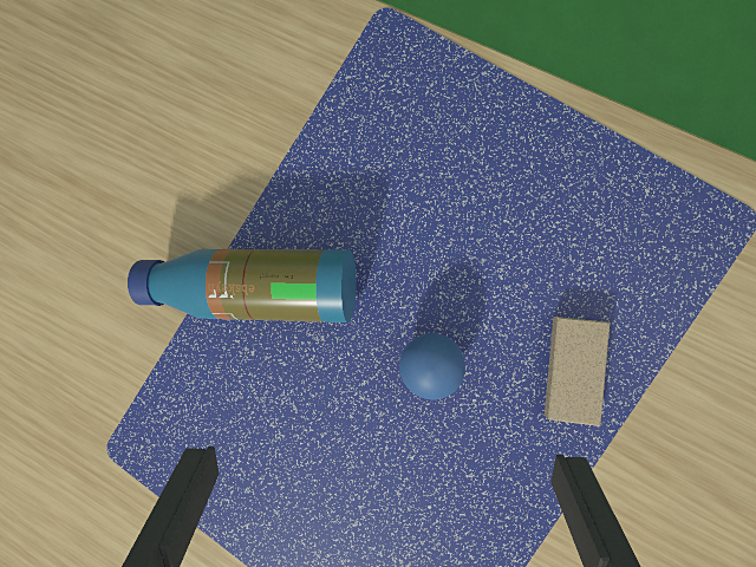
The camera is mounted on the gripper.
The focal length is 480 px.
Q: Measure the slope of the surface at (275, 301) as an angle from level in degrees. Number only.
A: 28
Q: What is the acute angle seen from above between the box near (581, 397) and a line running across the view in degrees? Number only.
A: 84
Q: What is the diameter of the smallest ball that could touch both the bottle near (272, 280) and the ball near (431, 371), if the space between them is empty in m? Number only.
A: 0.038
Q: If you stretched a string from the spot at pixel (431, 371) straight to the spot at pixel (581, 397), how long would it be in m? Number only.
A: 0.093
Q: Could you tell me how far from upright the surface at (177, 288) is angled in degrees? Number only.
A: 68
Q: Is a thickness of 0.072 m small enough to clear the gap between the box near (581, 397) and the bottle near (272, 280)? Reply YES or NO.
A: YES.
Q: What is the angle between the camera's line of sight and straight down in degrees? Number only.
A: 8
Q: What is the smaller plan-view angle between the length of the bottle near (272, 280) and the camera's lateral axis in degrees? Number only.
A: 1
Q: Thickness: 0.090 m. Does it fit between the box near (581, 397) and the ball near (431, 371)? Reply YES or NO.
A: NO.
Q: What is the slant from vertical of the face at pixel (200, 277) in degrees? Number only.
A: 81
